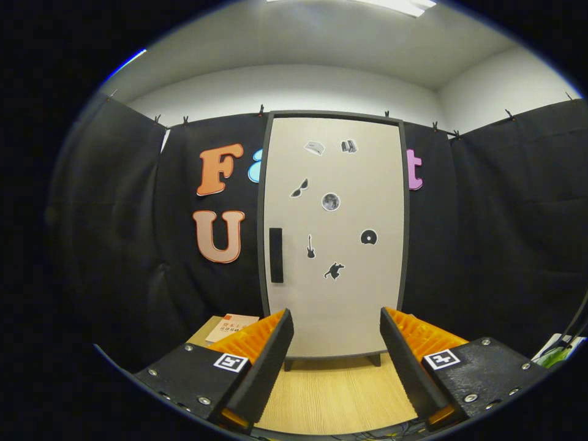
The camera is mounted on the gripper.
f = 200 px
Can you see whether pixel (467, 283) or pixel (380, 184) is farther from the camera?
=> pixel (467, 283)
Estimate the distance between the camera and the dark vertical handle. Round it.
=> 46 cm
